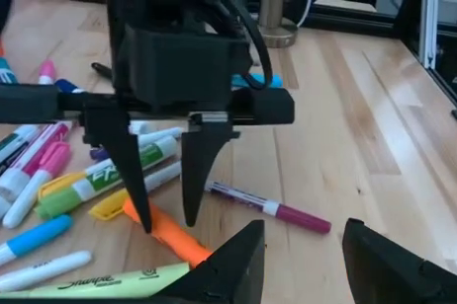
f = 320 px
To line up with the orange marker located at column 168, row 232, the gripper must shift left.
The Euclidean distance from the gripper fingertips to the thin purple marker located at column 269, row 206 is 16 cm.
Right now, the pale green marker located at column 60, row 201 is 21 cm from the gripper tips.
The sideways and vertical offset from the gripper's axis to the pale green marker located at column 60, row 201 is 17 cm to the left and 4 cm down.
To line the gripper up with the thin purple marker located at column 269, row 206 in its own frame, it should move 2 cm to the left and 6 cm down.
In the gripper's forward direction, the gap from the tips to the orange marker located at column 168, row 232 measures 11 cm.
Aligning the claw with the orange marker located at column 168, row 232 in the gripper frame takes 9 cm to the left and 6 cm down.
